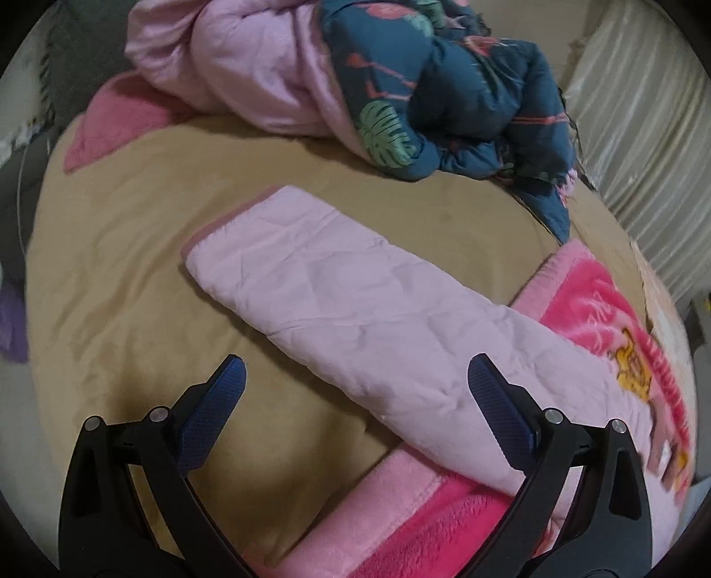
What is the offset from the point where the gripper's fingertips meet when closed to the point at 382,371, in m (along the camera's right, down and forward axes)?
(0.018, 0.022, 0.038)

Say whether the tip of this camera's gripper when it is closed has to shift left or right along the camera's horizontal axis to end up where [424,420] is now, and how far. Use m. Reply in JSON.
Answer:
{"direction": "right", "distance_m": 0.044}

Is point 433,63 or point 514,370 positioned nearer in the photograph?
point 514,370

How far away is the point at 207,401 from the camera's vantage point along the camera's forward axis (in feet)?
0.251

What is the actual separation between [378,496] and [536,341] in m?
0.197

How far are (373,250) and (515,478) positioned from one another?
0.228 metres

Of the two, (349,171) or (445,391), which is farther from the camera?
(349,171)

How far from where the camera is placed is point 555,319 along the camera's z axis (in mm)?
290

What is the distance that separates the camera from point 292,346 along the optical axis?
0.175m

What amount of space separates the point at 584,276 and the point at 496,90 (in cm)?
35.5

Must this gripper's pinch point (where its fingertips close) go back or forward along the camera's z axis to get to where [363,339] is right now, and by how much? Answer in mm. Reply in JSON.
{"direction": "forward", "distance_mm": 51}

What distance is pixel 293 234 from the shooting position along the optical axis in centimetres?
24.2

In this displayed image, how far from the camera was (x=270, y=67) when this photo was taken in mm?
300

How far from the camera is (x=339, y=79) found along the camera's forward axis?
0.998 feet

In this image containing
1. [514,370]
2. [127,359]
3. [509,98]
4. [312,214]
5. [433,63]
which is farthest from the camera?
[509,98]

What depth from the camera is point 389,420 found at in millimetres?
162

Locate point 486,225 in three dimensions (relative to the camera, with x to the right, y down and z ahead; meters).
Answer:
(0.209, -0.091, 0.394)

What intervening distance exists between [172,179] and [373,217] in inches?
10.68

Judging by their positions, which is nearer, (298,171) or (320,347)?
(320,347)

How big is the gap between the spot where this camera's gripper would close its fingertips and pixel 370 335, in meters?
0.056

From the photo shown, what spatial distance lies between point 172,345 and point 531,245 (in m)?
0.516

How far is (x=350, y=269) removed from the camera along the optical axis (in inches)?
8.96

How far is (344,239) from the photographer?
253 millimetres

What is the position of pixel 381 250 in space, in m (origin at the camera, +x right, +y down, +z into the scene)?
(0.024, -0.030, 0.257)

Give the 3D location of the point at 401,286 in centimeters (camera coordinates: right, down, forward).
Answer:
(4.0, 0.3, 23.5)

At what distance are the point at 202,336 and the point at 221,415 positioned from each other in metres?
0.124

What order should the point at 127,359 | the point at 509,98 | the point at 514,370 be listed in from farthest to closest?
the point at 509,98, the point at 514,370, the point at 127,359
